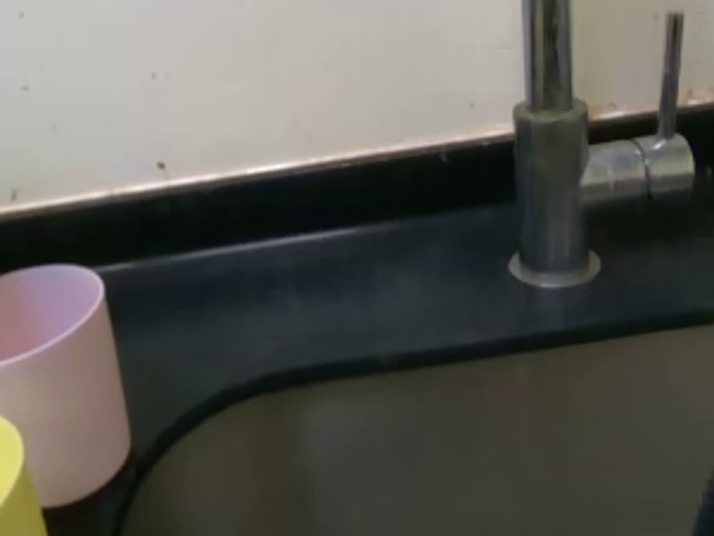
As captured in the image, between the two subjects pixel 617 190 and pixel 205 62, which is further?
pixel 205 62

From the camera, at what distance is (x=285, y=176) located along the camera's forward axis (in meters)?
0.488

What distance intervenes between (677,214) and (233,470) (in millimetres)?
295

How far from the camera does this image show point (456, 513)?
1.411ft

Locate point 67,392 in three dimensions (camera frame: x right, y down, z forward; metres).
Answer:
(-0.116, 0.050, 0.309)

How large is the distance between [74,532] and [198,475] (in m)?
0.064

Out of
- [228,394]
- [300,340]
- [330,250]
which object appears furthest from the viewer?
[330,250]

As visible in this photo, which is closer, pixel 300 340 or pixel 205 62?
pixel 300 340

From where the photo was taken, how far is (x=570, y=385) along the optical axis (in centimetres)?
39.9

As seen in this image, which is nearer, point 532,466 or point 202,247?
point 532,466

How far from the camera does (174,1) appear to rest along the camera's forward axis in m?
0.446

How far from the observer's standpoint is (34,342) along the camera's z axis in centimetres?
34.1

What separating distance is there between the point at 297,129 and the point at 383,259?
0.327ft

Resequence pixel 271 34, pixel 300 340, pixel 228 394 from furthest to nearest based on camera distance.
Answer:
pixel 271 34 > pixel 300 340 > pixel 228 394

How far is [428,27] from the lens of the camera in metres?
0.463

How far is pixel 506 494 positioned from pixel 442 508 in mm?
35

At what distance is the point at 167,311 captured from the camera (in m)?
0.457

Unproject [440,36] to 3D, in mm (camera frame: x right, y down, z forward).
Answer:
(50, -140, 466)

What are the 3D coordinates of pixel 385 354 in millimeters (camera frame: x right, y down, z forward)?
(14, 43, 393)

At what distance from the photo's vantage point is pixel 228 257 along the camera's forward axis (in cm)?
50.2

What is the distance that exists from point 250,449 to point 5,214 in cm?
24.4

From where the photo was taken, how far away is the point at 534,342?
15.42 inches

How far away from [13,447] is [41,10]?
0.996 feet
